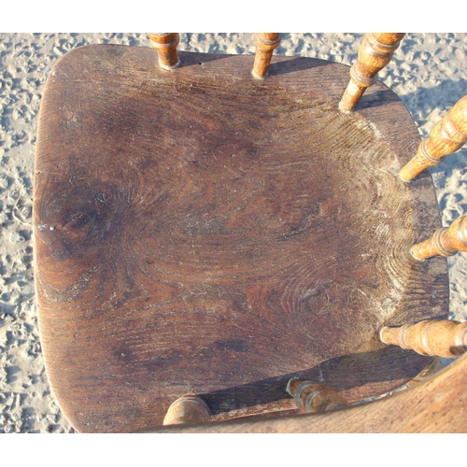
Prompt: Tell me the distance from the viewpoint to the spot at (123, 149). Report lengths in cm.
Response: Close to 61.7 cm.

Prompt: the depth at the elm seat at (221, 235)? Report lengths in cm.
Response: 61.3 cm.

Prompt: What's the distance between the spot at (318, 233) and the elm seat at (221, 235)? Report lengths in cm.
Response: That's roughly 9.8 cm.

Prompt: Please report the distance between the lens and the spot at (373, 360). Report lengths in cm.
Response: Around 59.5 cm.

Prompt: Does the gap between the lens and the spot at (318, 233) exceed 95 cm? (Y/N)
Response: N

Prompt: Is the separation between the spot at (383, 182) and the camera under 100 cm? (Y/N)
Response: Y

